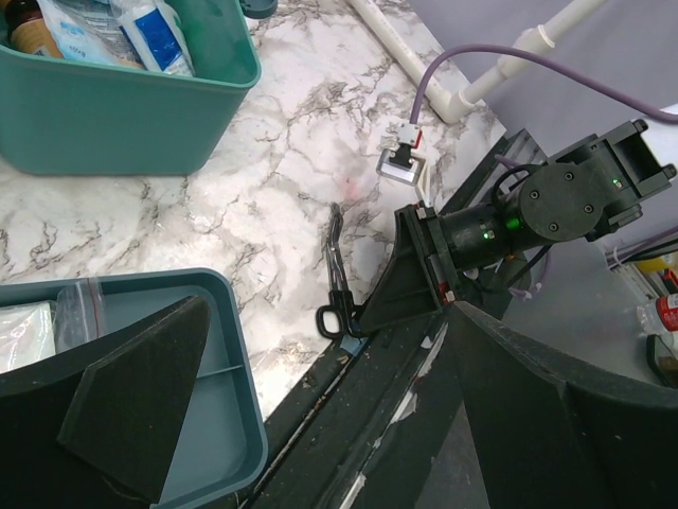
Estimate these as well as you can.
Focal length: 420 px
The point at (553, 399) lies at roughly 7.4 cm from the camera.
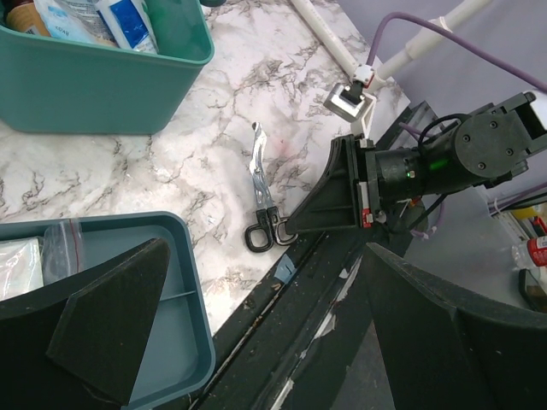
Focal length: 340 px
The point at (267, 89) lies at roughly 49.3 cm from the camera.
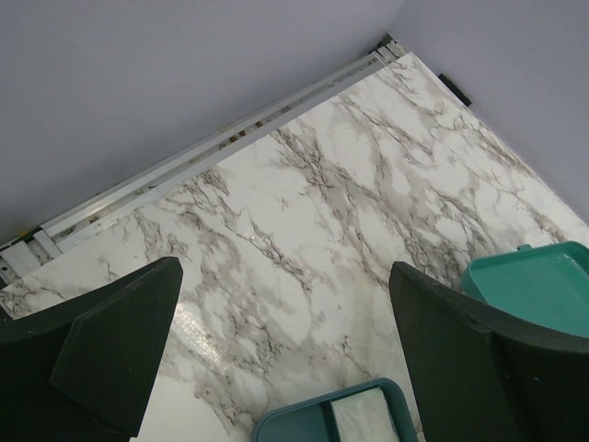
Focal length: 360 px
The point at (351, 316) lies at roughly 40.5 cm from the camera.
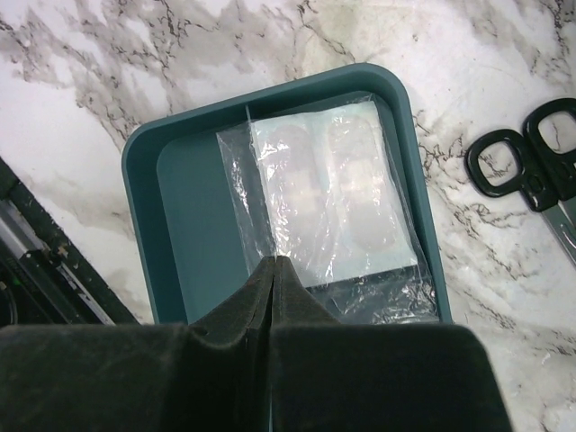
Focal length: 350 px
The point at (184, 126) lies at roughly 20.0 cm from the camera.
